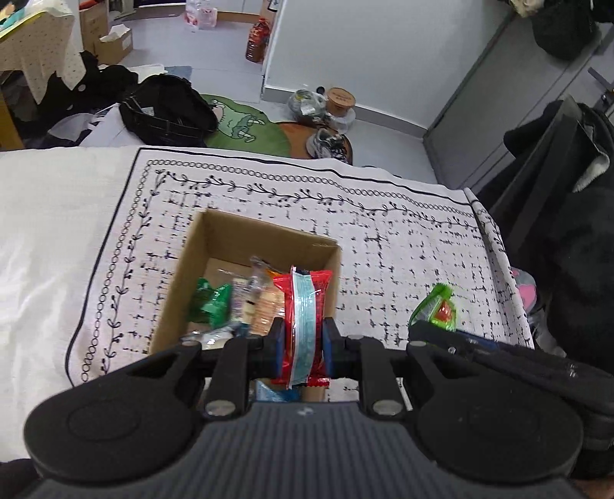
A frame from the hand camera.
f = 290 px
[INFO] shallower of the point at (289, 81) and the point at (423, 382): The point at (423, 382)
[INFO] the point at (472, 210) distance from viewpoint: 51.1cm
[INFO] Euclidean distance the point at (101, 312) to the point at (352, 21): 127.3cm
